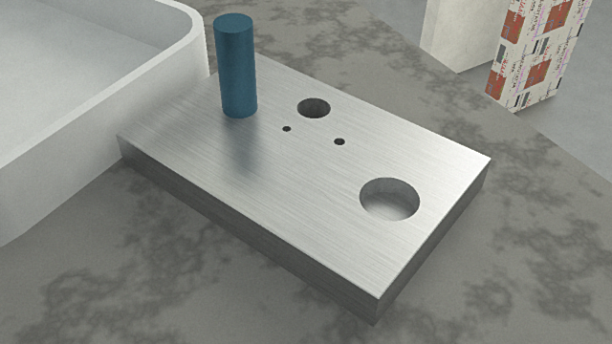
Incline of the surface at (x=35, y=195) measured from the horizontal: 90 deg
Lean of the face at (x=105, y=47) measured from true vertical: 90 deg
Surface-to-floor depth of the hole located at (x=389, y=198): 0.4 in
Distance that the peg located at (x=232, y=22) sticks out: 2.2 in
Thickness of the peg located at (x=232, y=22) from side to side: 0.8 in
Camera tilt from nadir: 46 deg
